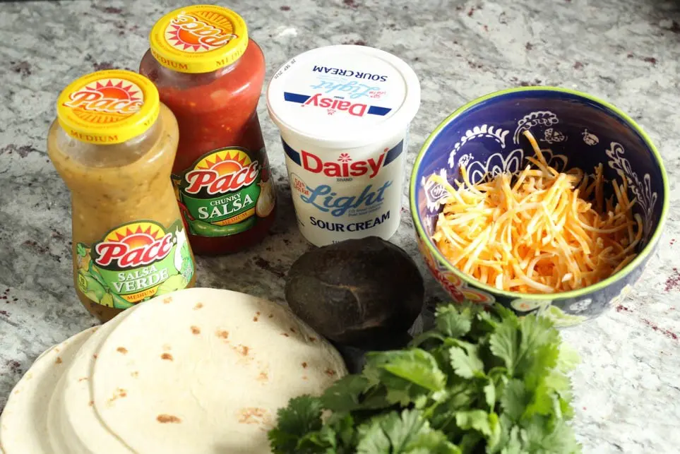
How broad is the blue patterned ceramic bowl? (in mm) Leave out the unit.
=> 159
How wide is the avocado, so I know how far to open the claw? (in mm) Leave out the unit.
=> 65
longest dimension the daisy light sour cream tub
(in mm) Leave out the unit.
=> 121
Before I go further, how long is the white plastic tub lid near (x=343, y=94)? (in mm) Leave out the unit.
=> 95
